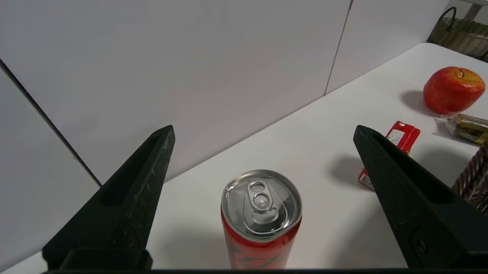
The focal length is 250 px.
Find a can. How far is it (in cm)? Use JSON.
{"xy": [261, 200], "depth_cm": 17.1}
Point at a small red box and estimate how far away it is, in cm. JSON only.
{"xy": [402, 135], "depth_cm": 29.0}
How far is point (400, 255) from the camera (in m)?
0.286
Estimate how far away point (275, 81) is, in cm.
37.9
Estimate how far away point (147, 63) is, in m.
0.243
